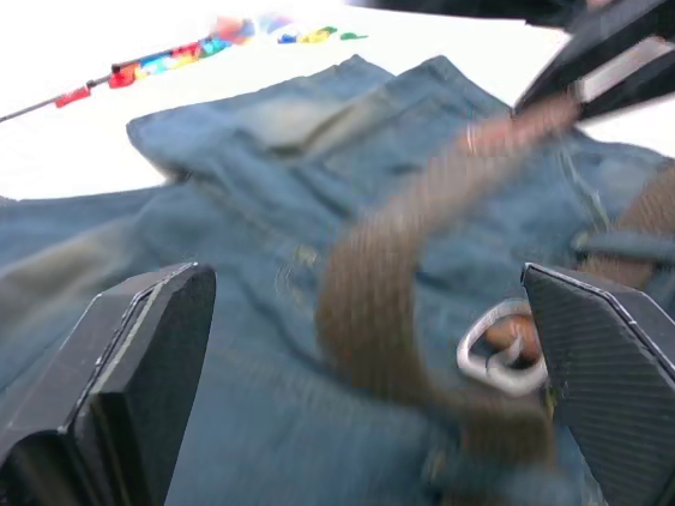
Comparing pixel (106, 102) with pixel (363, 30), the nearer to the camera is pixel (106, 102).
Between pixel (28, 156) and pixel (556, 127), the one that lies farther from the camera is pixel (28, 156).
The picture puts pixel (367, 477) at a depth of 18.3 cm.
